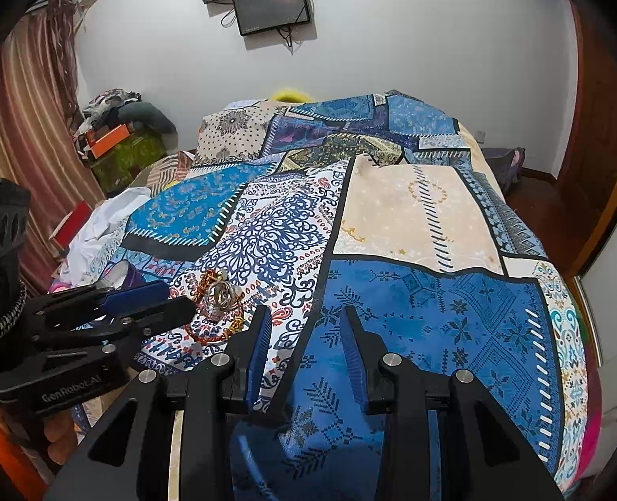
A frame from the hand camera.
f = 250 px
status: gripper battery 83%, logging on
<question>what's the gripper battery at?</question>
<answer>83%</answer>
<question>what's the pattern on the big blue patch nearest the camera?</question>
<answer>It has darker star- and leaf-like motifs printed on blue.</answer>
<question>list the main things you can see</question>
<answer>bed, patchwork cover, beaded jewelry, curtain, clothes pile, wall-mounted screen, black gripper</answer>
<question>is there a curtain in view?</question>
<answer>Yes, there's a curtain hanging on the left side.</answer>
<question>Does the camera see the jewelry at pixel 217,304 from a shorter distance than the spot at pixel 208,137? Write 1 for yes and 0 for no.</question>
<answer>1</answer>
<question>Compare the depth of the spot at pixel 139,137 and the spot at pixel 393,236; which is closer to the camera?</question>
<answer>The spot at pixel 393,236</answer>
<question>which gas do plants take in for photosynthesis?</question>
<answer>carbon dioxide</answer>
